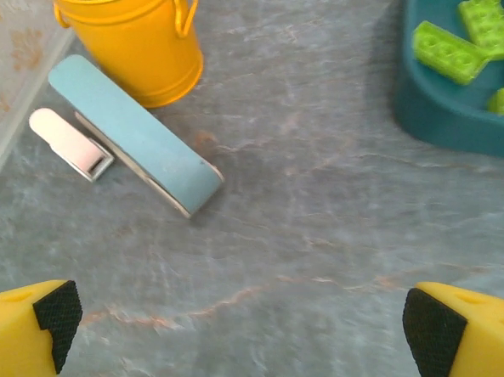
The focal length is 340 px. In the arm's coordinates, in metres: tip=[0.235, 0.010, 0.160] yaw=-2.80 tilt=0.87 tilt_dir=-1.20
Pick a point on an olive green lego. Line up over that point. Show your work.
Olive green lego: at (452, 56)
Where the gripper would land: (254, 311)
Error right in the picture ≈ 0.177 m
Error up in the picture ≈ 0.202 m
Picture right, in the arm's axes = (cos(yaw), sin(yaw)) = (cos(-2.80), sin(-2.80)) = (-0.942, -0.335)
Picture up, in the arm's axes = (-sin(yaw), cos(yaw)) = (0.335, -0.942)
Move = error right × picture right + error up × picture up = 0.177 × (-0.942, -0.335) + 0.202 × (0.335, -0.942) = (-0.099, -0.250) m
New position = tip + move = (0.235, 0.010) + (-0.099, -0.250) = (0.136, -0.240) m
Distance to move = √((-0.099)² + (-0.250)²) = 0.269 m
Lined up to begin with (within 0.02 m)? 0.269 ≥ 0.02, so no
